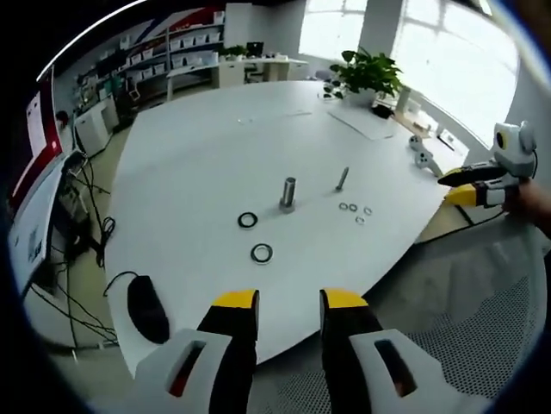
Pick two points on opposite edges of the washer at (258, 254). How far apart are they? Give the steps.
Real size ≈ 3.4 cm
Edges: (250, 254), (272, 254)
Size in pixels = 272 − 250 = 22 px
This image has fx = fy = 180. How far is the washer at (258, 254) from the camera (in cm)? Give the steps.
Depth = focal length × real size ÷ size in pixels = 180 × 3.4 ÷ 22 = 27.8 cm
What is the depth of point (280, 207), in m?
0.337
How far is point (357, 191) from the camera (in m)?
0.388
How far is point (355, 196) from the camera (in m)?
0.380
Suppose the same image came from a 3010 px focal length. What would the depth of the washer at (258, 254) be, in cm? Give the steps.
Depth = focal length × real size ÷ size in pixels = 3010 × 3.4 ÷ 22 = 465.2 cm
